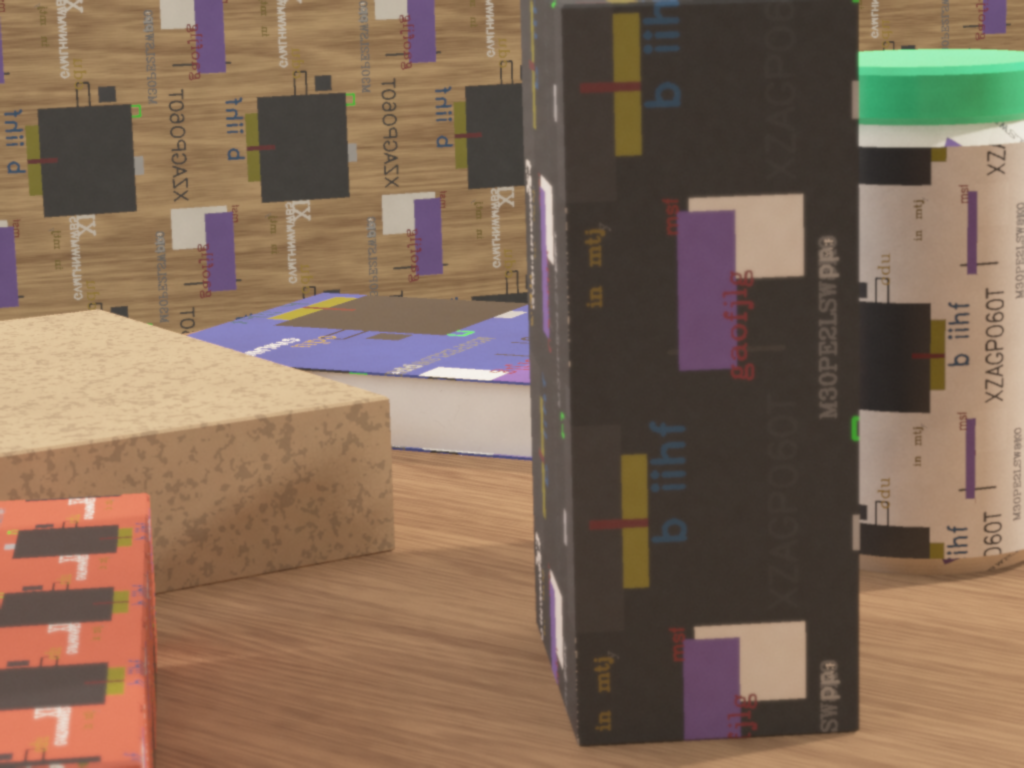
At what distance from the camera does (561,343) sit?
55.5 cm

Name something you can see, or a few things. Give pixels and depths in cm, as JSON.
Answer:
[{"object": "jar", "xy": [941, 310], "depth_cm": 66.6}]

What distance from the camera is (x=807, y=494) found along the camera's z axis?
551 millimetres

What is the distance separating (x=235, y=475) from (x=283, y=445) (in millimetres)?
16

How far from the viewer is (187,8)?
12.713ft

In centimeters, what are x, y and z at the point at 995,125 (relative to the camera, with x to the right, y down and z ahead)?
(12.4, -6.6, 66.4)

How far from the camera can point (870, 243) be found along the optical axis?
0.668 m

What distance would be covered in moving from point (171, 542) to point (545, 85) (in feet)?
0.618

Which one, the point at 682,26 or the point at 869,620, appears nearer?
the point at 682,26

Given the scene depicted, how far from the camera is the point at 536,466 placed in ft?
2.065

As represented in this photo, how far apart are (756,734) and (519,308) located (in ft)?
1.398

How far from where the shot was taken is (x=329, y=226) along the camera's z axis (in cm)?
400.5

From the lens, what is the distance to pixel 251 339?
91.9 centimetres

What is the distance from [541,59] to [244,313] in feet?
11.281

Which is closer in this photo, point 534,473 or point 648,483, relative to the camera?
point 648,483

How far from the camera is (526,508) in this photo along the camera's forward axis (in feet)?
2.526

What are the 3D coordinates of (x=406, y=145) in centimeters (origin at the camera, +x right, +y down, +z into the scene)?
(-16.4, -37.1, 402.3)

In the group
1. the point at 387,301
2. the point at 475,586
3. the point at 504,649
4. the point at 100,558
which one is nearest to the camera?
the point at 100,558
